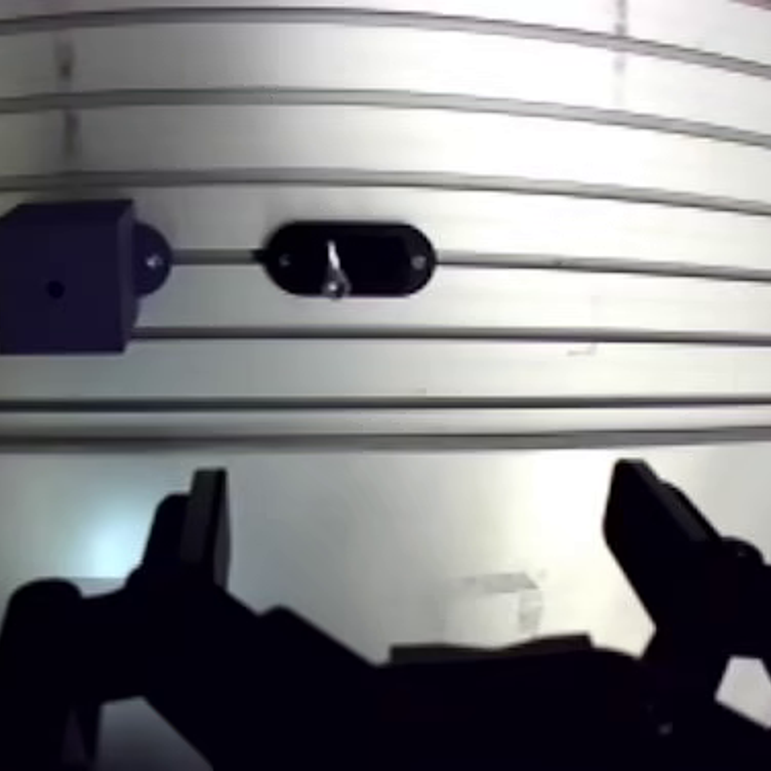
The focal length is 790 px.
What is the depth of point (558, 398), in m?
0.53
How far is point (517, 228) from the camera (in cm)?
48.2
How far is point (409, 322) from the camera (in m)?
0.51
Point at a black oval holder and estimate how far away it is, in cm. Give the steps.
Location: (351, 259)
Edge pixels: (257, 258), (435, 258)
Span in pixels = 435 - 257 = 178 px
Actual span ≈ 11.0 cm
Depth = focal length · actual span / span in pixels = 790 · 11.0 / 178 = 48.8 cm
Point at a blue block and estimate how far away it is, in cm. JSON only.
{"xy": [62, 277], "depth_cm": 41.4}
